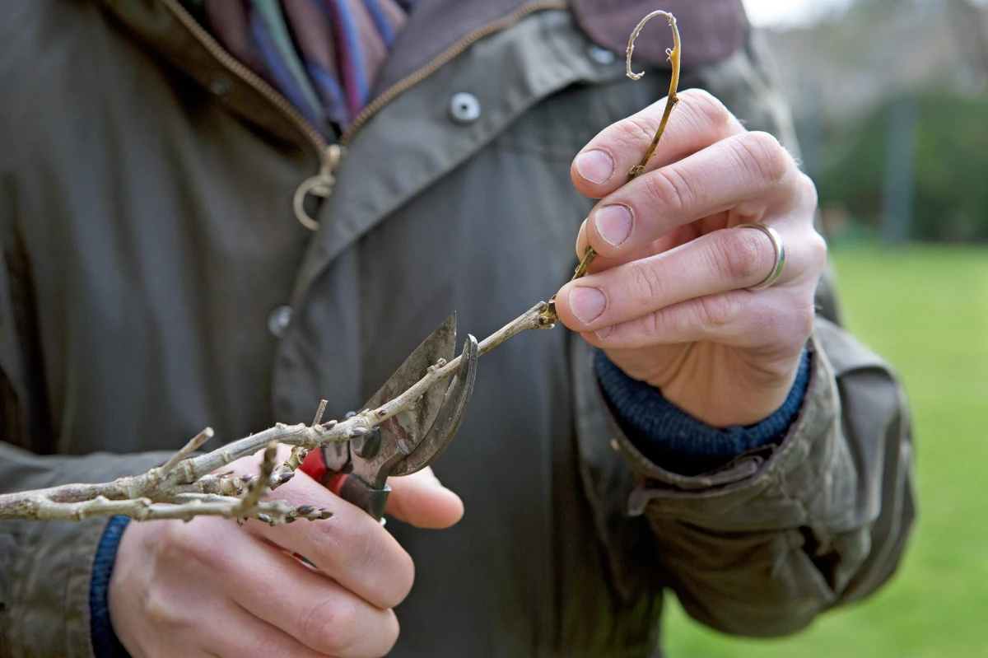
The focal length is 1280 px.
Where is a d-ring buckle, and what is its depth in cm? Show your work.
Pixel: (318, 184)
Edges: (298, 222), (337, 144)
Size in the image = √((337 − 298)² + (222 − 144)²) = 87 px
Real size ≈ 4.0 cm
Distance = focal length × real size ÷ size in the image = 1280 × 4.0 ÷ 87 = 58.9 cm
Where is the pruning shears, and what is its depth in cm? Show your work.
Pixel: (400, 430)
Edges: (341, 497), (475, 339)
Size in the image = √((475 − 341)² + (497 − 339)²) = 207 px
Real size ≈ 7.1 cm
Distance = focal length × real size ÷ size in the image = 1280 × 7.1 ÷ 207 = 43.9 cm
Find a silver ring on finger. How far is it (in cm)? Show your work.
Pixel: (777, 255)
Edges: (767, 226), (772, 283)
Size in the image = √((772 − 767)² + (283 − 226)²) = 57 px
Real size ≈ 2.1 cm
Distance = focal length × real size ÷ size in the image = 1280 × 2.1 ÷ 57 = 47.2 cm
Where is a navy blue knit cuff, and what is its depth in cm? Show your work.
Pixel: (683, 429)
Edges: (614, 413), (786, 431)
Size in the image = √((786 − 614)² + (431 − 413)²) = 173 px
Real size ≈ 7.2 cm
Distance = focal length × real size ÷ size in the image = 1280 × 7.2 ÷ 173 = 53.3 cm
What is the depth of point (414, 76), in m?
0.59
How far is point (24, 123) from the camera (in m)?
0.57
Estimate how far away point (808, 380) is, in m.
0.53
